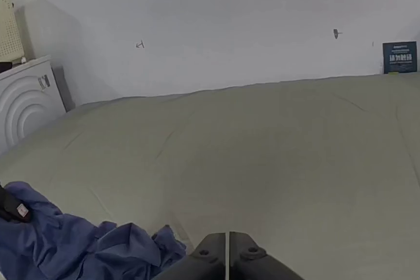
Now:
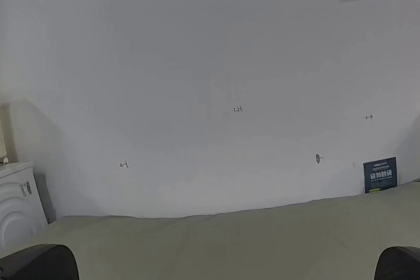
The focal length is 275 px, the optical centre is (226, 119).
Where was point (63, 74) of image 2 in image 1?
out of view
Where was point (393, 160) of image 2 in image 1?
[413, 45]
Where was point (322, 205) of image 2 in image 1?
[338, 79]
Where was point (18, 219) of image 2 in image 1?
[37, 110]
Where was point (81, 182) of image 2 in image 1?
[98, 69]
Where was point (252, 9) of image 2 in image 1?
out of view
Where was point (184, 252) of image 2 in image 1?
[196, 115]
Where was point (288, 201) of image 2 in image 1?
[304, 77]
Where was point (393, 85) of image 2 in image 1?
out of view
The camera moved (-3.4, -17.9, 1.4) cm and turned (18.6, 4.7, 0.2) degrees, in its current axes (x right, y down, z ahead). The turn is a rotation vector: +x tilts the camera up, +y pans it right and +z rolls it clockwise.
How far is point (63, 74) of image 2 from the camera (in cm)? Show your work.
In image 1: out of view, so can't triangulate
Depth ~ 141.2 cm
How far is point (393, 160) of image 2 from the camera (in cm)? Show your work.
In image 1: (413, 45)
Lens distortion: too large to triangulate
Depth ~ 118.0 cm
